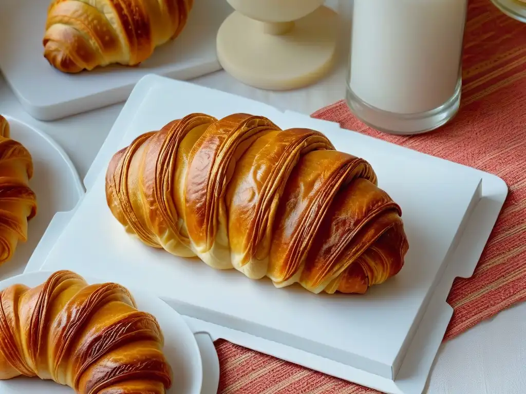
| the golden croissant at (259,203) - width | 7.5cm |
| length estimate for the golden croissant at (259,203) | 15.5cm |
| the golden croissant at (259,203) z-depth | 59.9cm |
